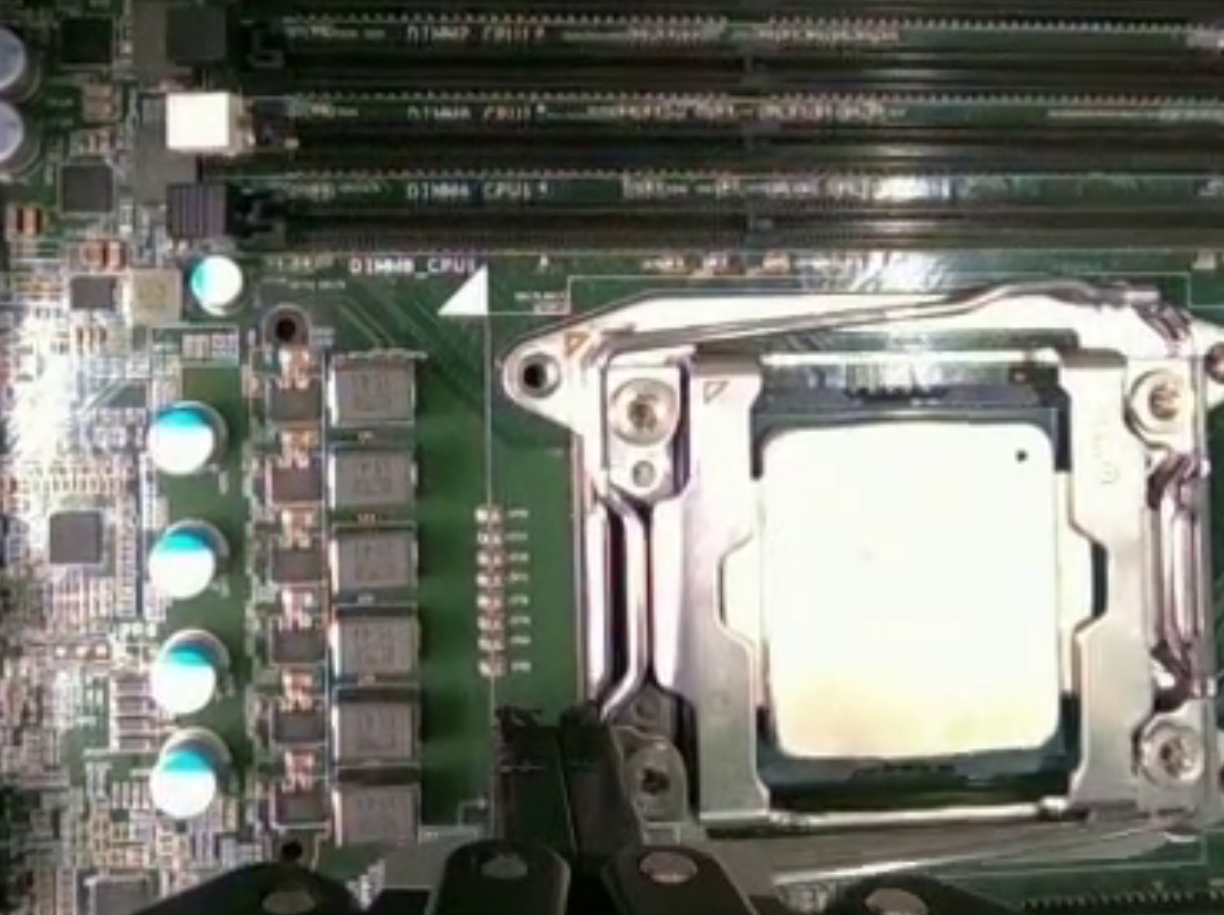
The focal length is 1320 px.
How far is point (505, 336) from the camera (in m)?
0.173
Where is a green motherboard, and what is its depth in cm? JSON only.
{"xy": [28, 366], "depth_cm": 16.8}
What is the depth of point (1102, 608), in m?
0.171
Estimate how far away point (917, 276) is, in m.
0.176
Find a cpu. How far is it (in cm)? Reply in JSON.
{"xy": [903, 581], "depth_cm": 16.8}
